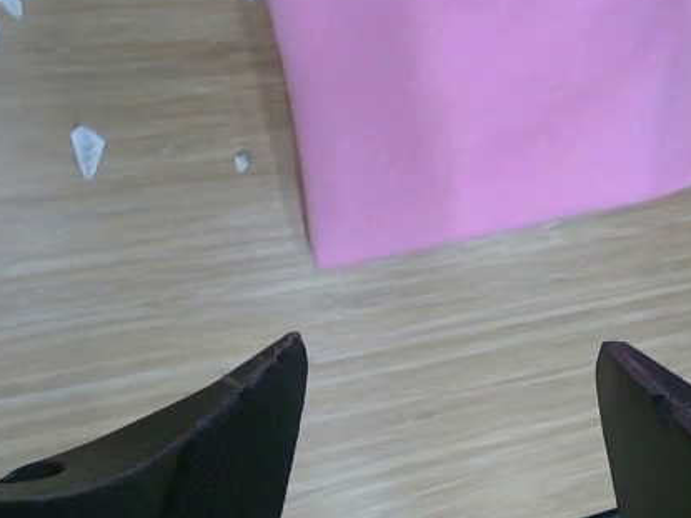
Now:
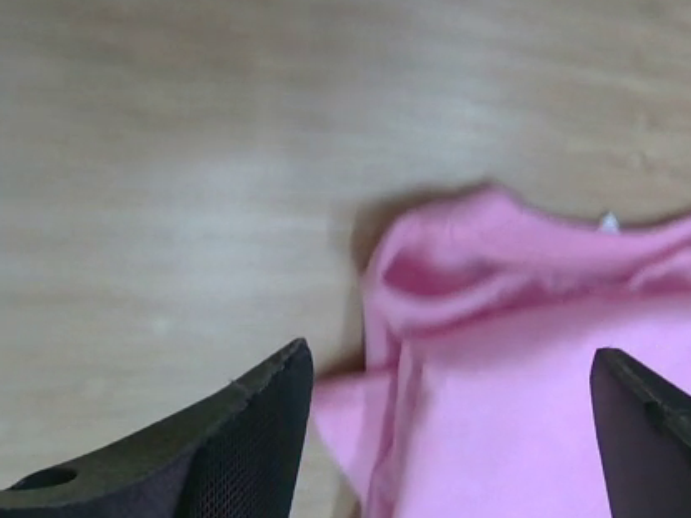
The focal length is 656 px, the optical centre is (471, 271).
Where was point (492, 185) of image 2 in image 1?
out of view
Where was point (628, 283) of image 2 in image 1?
out of view
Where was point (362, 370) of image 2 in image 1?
out of view
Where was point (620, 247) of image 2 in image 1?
out of view
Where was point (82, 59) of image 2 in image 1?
out of view
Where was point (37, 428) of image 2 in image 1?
out of view
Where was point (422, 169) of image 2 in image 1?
out of view
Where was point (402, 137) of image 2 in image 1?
out of view
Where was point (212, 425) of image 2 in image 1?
on the gripper
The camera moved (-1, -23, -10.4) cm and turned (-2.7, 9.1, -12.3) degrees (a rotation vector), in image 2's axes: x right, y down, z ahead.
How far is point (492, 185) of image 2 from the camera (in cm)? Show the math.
In image 1: out of view, so can't triangulate
Depth ≈ 23.7 cm
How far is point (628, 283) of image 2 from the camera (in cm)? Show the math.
In image 1: out of view, so can't triangulate
Depth ≈ 27.3 cm
